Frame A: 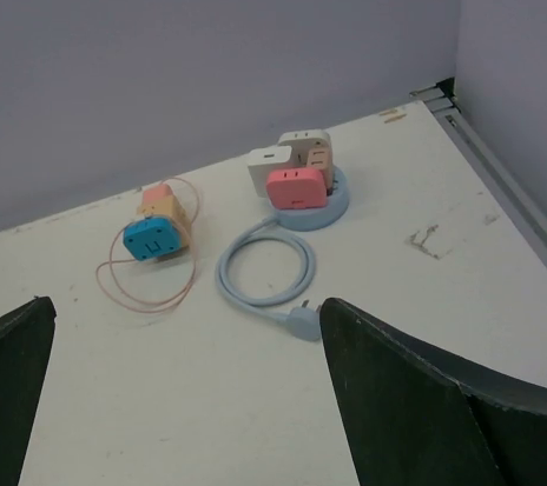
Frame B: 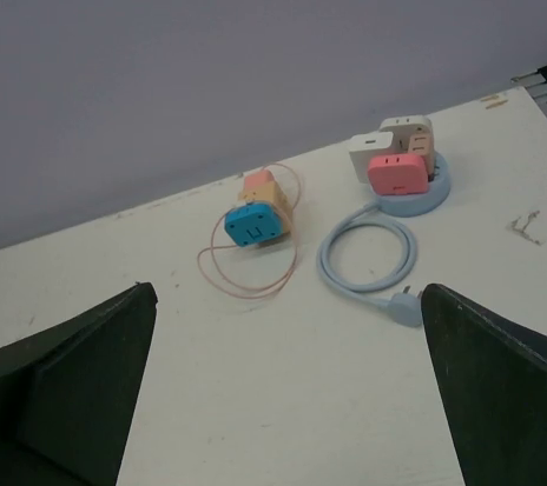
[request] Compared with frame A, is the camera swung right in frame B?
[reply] no
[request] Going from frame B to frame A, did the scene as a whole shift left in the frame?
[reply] yes
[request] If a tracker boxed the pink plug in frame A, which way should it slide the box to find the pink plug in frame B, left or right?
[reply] right
